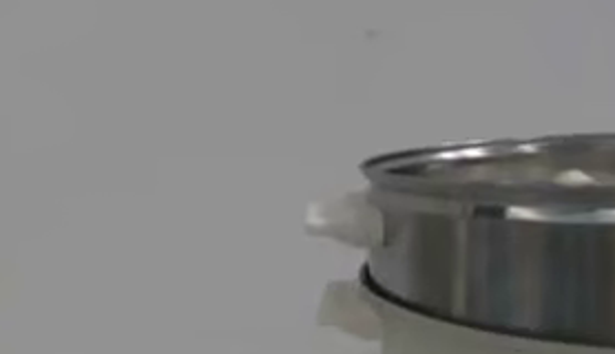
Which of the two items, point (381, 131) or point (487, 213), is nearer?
point (487, 213)

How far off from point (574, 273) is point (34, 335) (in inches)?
21.26

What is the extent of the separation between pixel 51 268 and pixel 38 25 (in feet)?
0.773

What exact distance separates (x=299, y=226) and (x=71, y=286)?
23.5 centimetres

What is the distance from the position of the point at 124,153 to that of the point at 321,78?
200mm

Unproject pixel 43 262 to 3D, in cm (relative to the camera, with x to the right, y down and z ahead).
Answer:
(-26.3, 8.4, 68.9)

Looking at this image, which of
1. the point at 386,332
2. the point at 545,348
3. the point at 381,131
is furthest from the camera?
the point at 381,131

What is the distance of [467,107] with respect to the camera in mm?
739

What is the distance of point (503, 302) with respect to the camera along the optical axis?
1.191ft

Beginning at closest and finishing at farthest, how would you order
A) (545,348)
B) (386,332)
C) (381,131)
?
(545,348) → (386,332) → (381,131)

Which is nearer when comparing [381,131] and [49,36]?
[49,36]

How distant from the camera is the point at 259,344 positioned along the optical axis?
2.419ft

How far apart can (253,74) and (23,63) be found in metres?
0.218

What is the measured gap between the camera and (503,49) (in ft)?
2.419

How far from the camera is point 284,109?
71.0 centimetres

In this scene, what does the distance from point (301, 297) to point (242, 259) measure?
0.072 m

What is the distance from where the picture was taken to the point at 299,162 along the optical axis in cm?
71.9

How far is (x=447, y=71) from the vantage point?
0.732 metres

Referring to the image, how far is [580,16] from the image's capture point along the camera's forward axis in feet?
2.445

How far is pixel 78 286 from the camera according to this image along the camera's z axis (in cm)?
69.8

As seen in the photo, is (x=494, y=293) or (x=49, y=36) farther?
(x=49, y=36)

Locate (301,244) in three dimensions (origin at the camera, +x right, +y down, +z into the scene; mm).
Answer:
(-8, 67, 730)

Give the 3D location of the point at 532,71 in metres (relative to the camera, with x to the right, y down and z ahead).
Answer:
(0.203, -0.095, 0.745)
